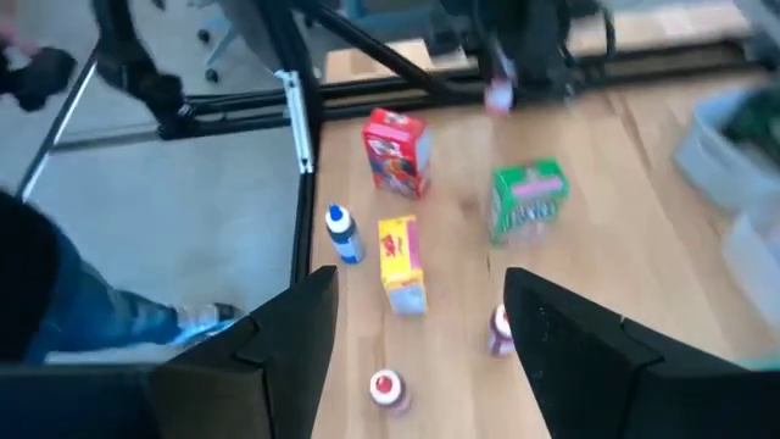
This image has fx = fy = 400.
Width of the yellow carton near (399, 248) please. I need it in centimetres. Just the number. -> 3.8
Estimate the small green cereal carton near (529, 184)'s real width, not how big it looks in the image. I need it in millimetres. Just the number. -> 82
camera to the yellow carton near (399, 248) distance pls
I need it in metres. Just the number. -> 0.395
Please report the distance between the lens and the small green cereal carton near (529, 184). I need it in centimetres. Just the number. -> 41.9
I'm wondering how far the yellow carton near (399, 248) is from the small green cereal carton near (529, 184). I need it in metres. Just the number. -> 0.155
